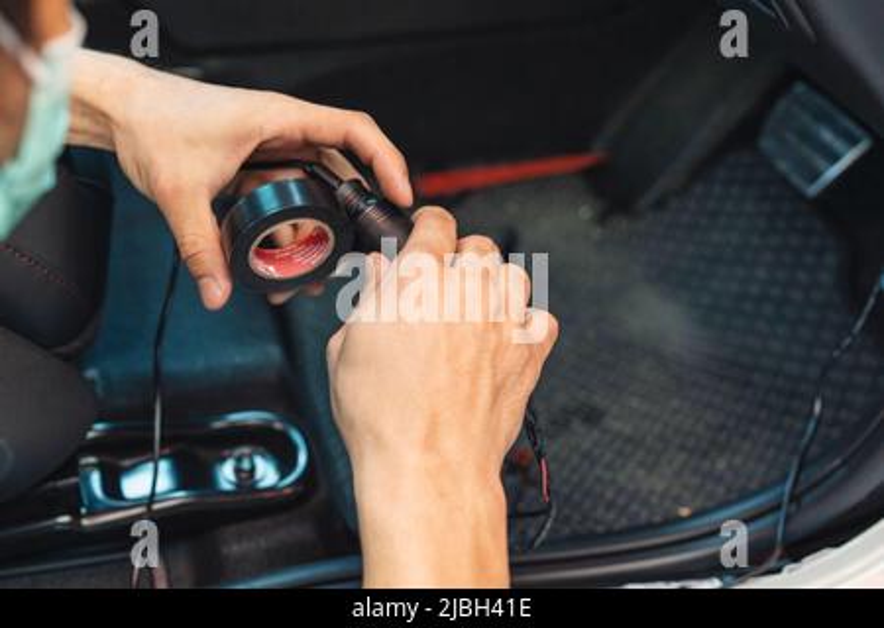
[request] Which object has the greater depth, the black electrical tape roll or the red plastic strip?
[reply] The red plastic strip is the more distant one.
[request] Exceeds 200mm in width: the black electrical tape roll? True or false?
[reply] False
[request] How far do you reckon the red plastic strip located at (501,173) is from the black electrical tape roll located at (305,236) in millimetres?
[reply] Best guess: 437mm.
